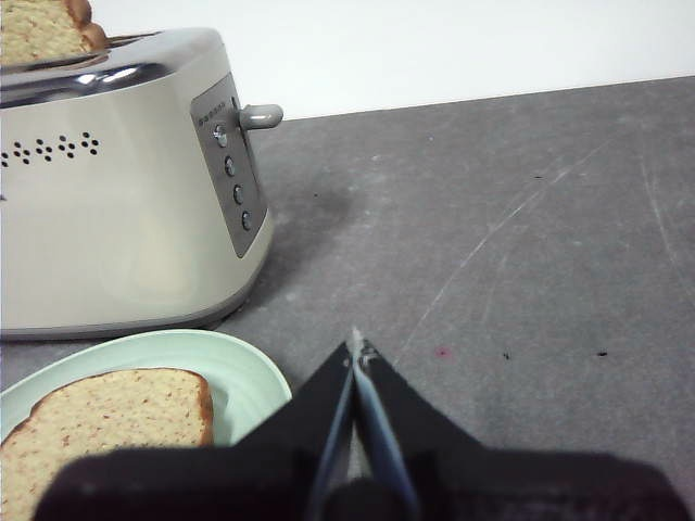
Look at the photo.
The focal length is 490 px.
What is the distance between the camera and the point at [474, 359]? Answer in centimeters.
29.0 cm
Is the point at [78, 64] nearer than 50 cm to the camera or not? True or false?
true
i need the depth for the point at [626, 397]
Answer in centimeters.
25.2 cm
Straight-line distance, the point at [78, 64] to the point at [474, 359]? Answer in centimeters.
28.0 cm
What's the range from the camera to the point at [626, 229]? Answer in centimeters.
38.0 cm
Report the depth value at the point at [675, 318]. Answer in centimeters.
29.3 cm
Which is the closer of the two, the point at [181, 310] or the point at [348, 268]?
the point at [181, 310]
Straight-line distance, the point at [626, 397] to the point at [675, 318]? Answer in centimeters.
7.5 cm
